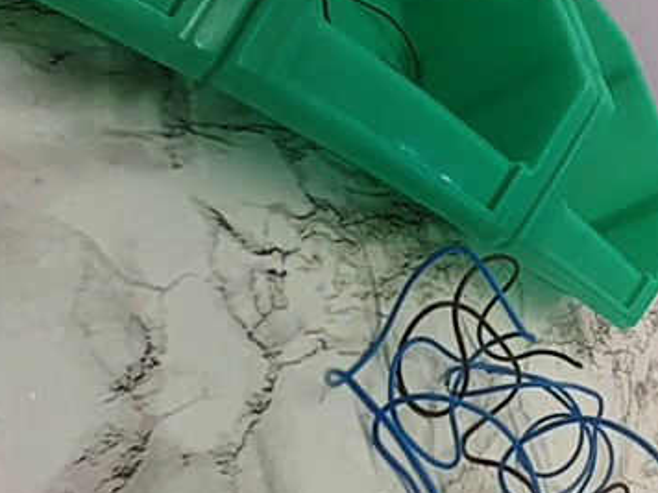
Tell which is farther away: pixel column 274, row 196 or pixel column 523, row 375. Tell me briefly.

Looks like pixel column 523, row 375.

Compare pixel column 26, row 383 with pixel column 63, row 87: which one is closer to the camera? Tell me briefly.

Closer: pixel column 26, row 383

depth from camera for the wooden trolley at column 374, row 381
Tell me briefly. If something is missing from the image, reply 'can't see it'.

can't see it

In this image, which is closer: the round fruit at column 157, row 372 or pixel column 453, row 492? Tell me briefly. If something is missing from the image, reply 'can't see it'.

can't see it

